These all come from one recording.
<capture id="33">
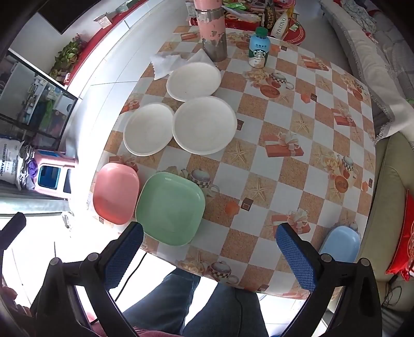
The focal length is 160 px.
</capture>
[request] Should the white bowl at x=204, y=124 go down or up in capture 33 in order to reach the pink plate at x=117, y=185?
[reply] down
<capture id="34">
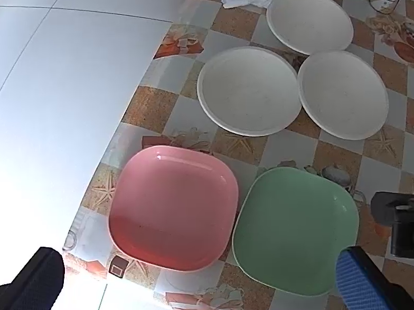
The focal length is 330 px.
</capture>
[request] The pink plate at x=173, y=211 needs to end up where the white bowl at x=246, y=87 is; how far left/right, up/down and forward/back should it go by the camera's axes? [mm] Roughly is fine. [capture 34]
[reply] right: 96 mm; up: 161 mm; forward: 59 mm
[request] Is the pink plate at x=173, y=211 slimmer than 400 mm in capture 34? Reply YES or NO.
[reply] YES
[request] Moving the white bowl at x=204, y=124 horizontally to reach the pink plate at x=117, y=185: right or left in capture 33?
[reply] left
